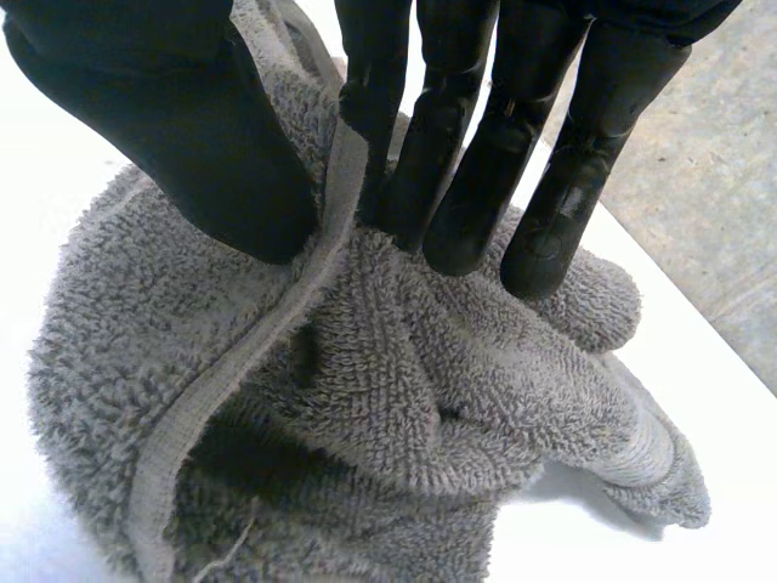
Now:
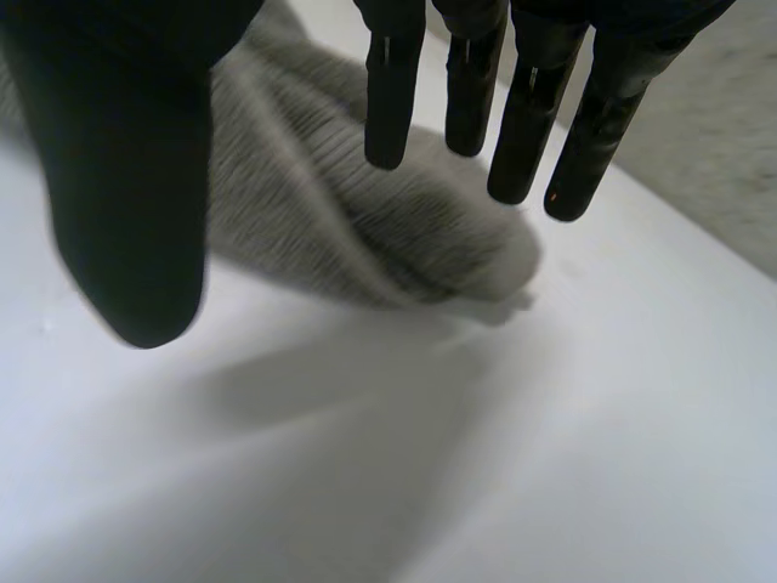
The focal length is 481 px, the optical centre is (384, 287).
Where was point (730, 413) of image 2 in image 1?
out of view
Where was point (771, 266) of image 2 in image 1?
out of view
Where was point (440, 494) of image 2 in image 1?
out of view
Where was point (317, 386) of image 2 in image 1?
out of view
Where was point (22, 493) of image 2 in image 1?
out of view
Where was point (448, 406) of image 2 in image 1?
out of view
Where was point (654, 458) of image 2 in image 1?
out of view
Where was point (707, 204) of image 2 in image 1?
out of view
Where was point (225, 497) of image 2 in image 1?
out of view
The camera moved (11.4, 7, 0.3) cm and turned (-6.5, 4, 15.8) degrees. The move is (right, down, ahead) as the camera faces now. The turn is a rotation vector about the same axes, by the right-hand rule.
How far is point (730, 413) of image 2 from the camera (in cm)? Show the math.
In image 1: out of view, so can't triangulate
Depth by eye ≈ 36.0 cm
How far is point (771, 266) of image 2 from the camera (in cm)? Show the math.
In image 1: out of view, so can't triangulate
Depth by eye ≈ 50.9 cm
